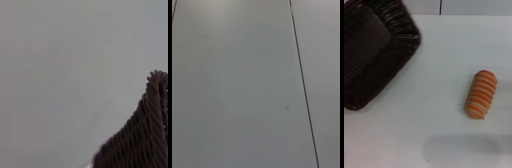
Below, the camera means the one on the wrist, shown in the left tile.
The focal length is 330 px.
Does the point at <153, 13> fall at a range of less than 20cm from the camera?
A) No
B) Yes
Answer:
A)
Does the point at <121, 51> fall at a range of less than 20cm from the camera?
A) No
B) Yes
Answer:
A)
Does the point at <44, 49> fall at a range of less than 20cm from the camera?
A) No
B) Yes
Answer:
A)
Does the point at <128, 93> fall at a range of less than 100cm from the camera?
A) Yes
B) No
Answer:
A)
